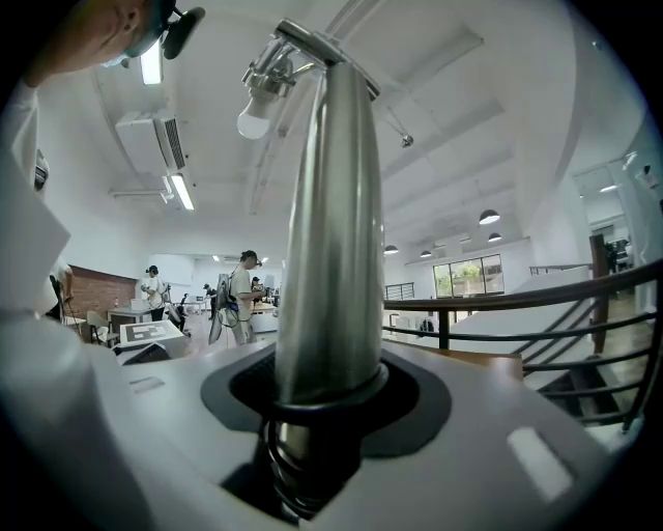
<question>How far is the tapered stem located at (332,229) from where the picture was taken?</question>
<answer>approx. 6.6 centimetres</answer>
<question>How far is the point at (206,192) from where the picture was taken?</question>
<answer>approx. 273.3 centimetres</answer>
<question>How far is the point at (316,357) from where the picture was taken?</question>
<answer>approx. 6.1 centimetres</answer>
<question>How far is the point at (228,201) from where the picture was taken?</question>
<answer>approx. 329.2 centimetres</answer>
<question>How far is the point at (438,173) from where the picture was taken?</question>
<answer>approx. 300.9 centimetres</answer>
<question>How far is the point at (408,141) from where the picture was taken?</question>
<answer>approx. 155.2 centimetres</answer>
